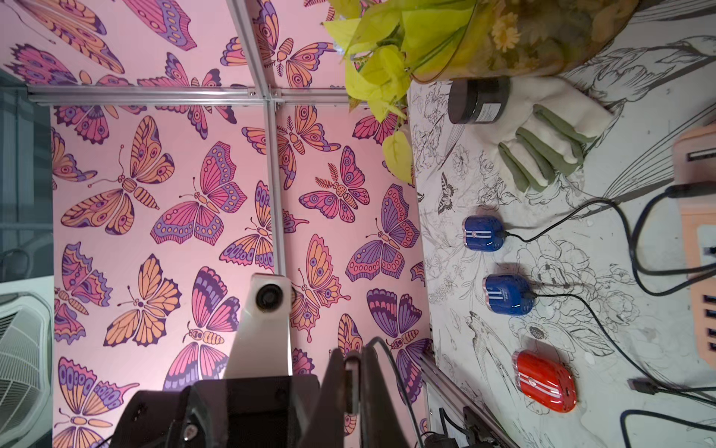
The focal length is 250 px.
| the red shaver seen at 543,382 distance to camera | 31.0 centimeters |
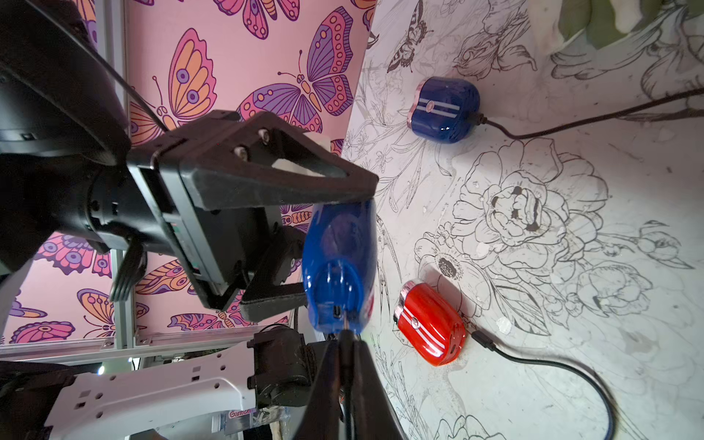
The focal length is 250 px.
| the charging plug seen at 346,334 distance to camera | 9.2 centimeters |
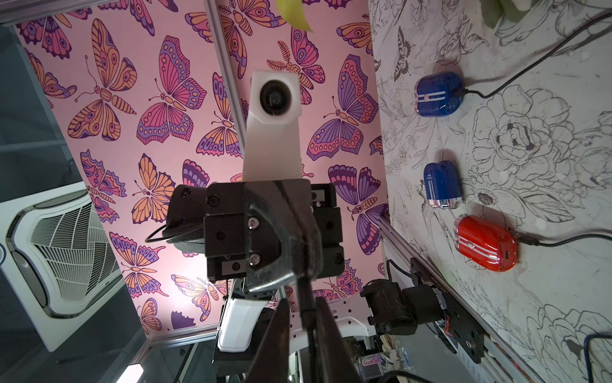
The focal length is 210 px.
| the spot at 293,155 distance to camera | 15.8 centimeters |
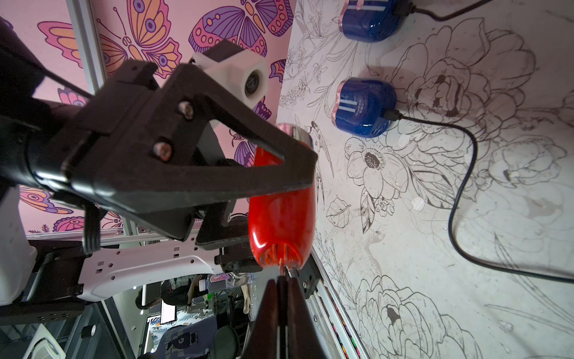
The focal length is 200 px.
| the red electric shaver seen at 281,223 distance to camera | 8.8 centimeters |
